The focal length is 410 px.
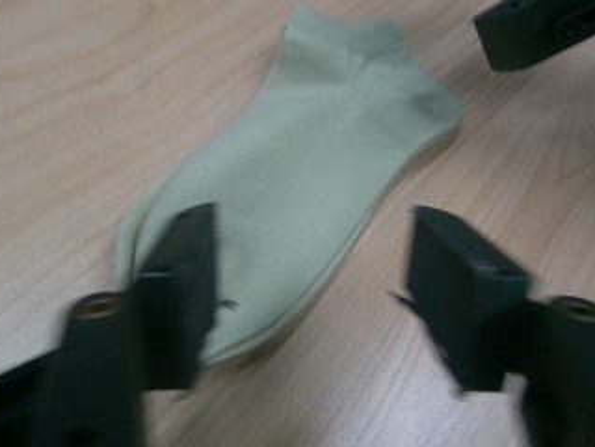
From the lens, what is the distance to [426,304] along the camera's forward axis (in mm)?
90

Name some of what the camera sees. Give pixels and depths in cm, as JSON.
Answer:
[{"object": "pale green sock", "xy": [302, 177], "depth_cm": 18.0}]

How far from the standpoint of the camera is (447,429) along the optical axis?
0.141m

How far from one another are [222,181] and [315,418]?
9.5cm

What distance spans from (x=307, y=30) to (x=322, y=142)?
54 mm

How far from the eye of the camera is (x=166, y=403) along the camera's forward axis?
0.423ft

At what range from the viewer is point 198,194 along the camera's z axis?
0.159 m

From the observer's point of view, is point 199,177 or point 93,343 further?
point 199,177

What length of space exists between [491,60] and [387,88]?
72 mm

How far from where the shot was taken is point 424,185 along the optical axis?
19.1 centimetres

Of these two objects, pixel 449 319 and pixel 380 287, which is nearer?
pixel 449 319

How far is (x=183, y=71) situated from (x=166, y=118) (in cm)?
3.2

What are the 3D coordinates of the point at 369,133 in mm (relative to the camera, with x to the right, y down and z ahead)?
(34, -43, 197)

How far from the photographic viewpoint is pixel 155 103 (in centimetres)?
18.7

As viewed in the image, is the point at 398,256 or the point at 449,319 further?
the point at 398,256

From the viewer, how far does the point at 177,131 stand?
0.182 metres

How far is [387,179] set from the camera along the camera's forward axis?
7.37 inches

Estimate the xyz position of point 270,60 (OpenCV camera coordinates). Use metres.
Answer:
(-0.015, -0.087, 0.214)
